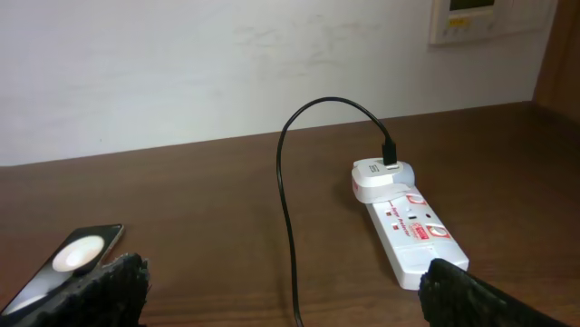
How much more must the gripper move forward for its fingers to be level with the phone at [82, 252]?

Still 0.203 meters.

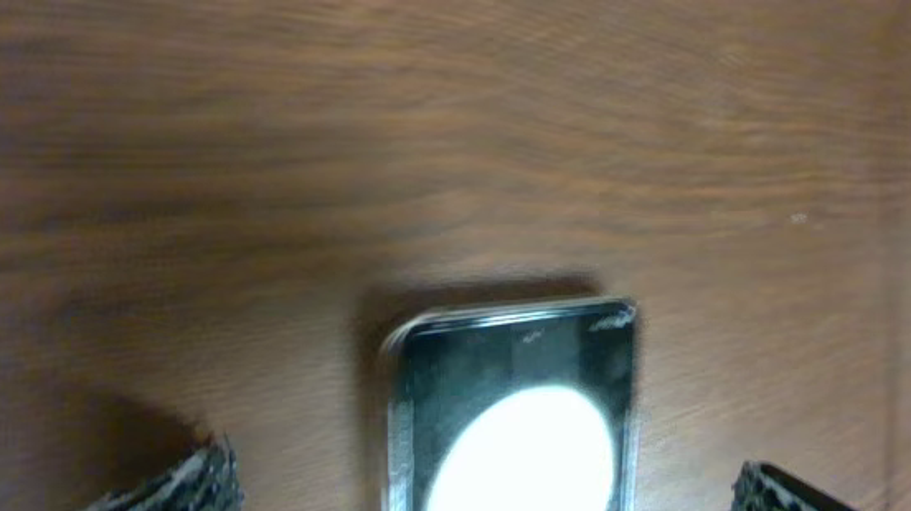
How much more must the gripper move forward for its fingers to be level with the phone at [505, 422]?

Still 0.029 meters.

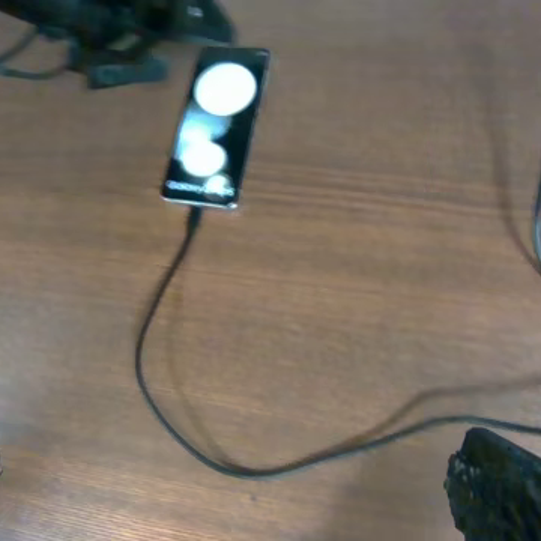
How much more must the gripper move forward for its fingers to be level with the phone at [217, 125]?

Still 0.389 meters.

